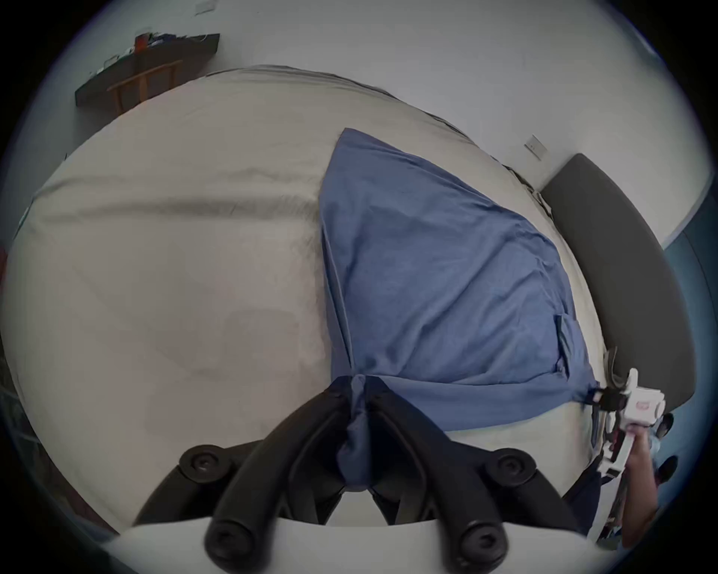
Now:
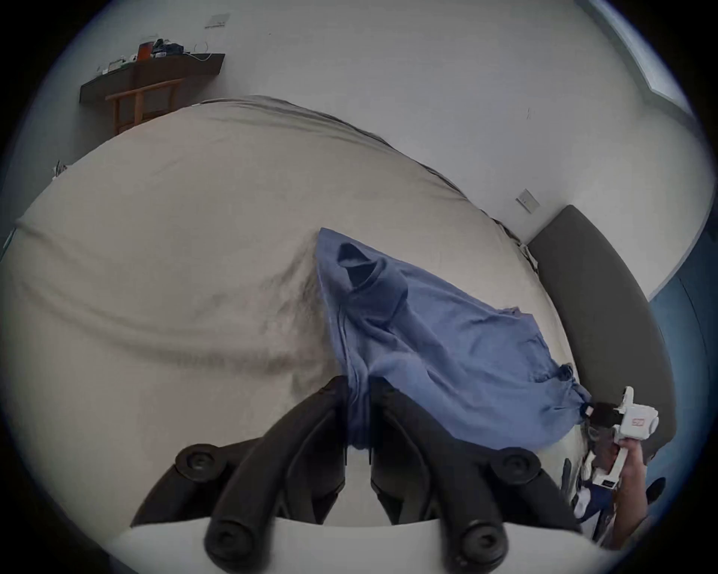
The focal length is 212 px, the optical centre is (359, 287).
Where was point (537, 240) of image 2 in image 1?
[549, 187]
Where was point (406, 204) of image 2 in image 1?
[416, 135]
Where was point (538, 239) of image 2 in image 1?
[550, 187]
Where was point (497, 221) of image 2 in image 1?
[508, 167]
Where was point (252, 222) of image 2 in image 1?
[279, 134]
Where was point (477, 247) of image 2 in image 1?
[489, 178]
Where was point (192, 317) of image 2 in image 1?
[229, 187]
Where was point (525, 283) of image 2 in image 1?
[540, 219]
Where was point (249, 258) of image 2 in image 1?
[281, 152]
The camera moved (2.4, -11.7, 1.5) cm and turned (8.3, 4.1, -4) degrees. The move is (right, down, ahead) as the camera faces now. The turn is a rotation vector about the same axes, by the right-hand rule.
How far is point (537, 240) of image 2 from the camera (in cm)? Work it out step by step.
In image 1: (549, 187)
Lens distortion: too large to triangulate
Depth by eye ≈ 108.4 cm
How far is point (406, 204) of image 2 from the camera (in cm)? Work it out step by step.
In image 1: (416, 135)
Lens distortion: too large to triangulate
Depth by eye ≈ 53.9 cm
